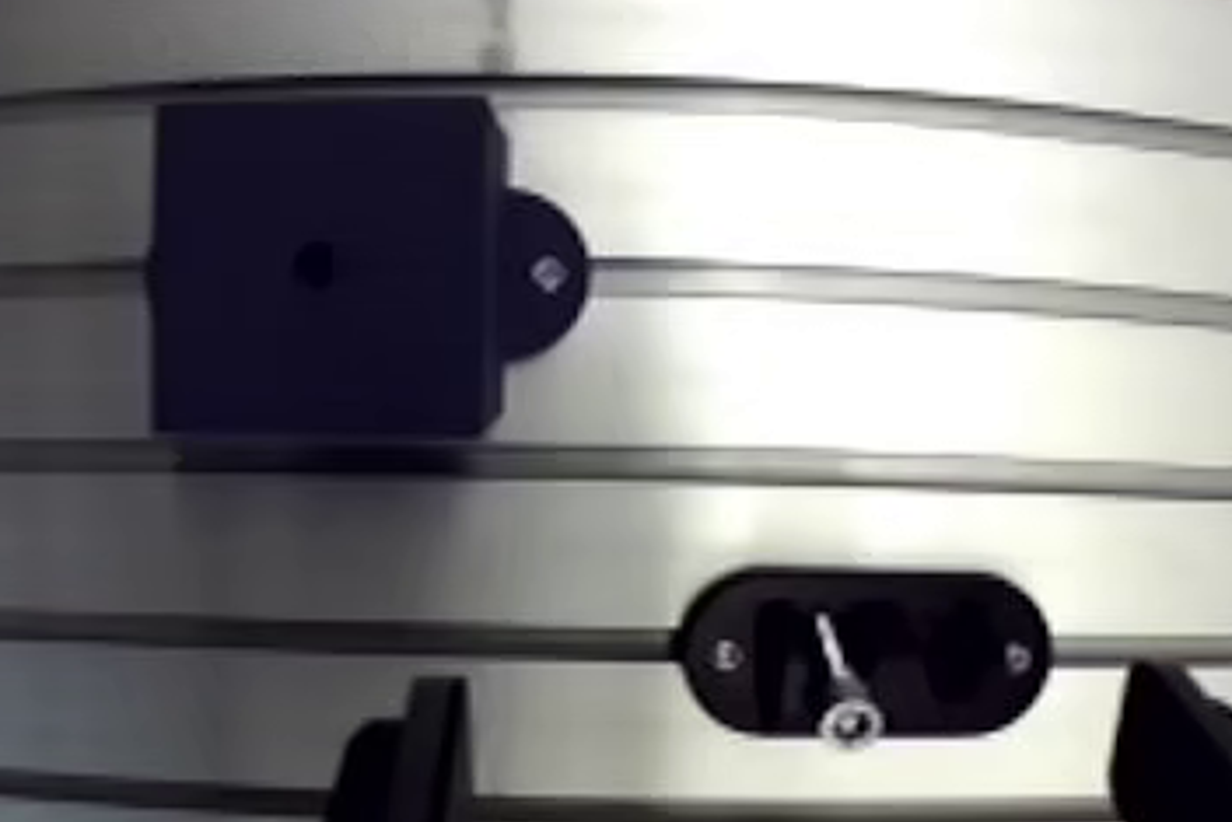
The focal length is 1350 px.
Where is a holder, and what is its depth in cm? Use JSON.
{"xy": [967, 652], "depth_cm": 34.3}
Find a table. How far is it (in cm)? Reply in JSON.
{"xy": [1016, 131], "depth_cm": 34.4}
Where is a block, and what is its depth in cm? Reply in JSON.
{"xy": [320, 264], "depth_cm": 28.5}
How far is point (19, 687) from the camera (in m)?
0.374
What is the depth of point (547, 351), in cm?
35.1
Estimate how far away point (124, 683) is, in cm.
37.3
